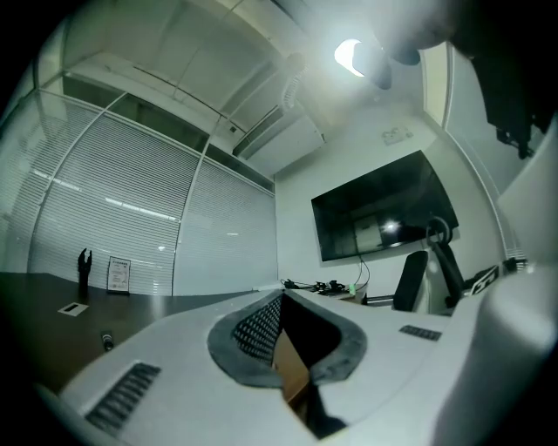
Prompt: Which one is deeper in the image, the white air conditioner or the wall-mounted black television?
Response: The white air conditioner.

